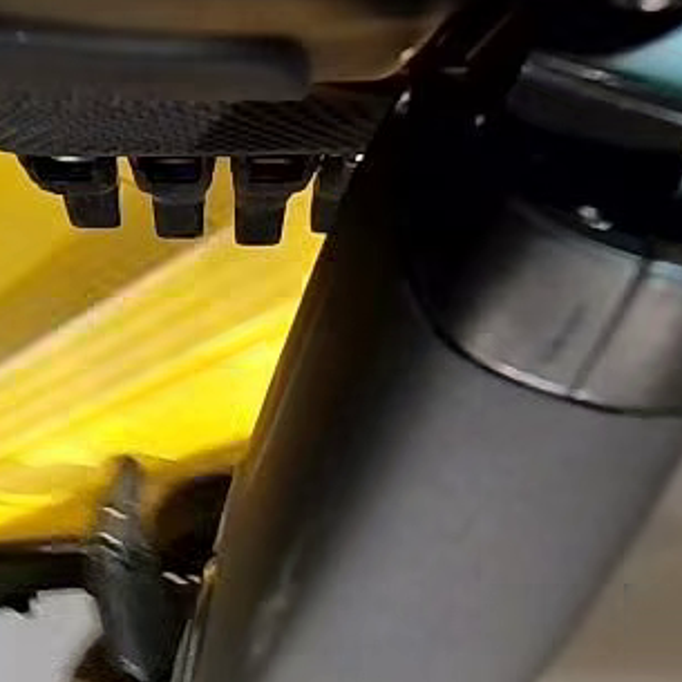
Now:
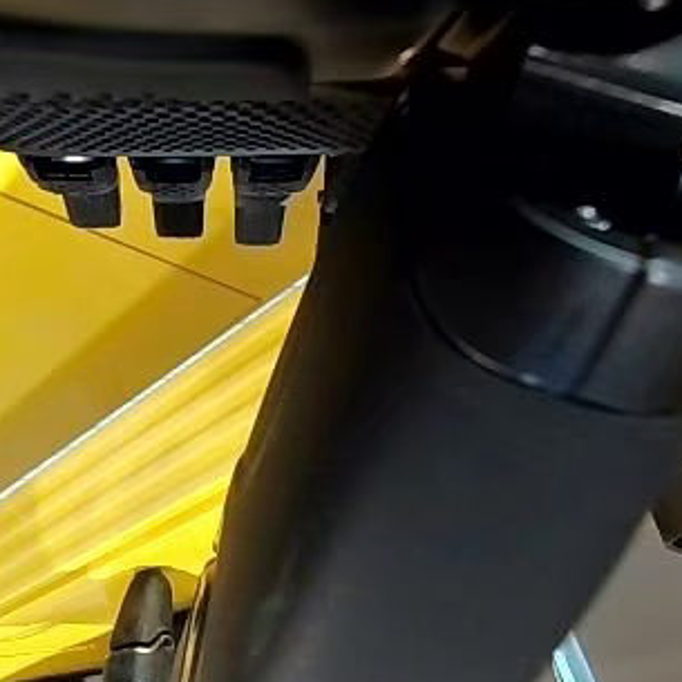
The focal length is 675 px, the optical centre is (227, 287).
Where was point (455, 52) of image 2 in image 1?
on the gripper
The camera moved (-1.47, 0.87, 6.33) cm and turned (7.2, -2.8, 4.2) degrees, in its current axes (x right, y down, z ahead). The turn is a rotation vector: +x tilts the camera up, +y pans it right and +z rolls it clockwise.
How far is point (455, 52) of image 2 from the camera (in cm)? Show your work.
In image 1: it moves with the camera, so can't triangulate
Estimated depth ~ 6.0 cm
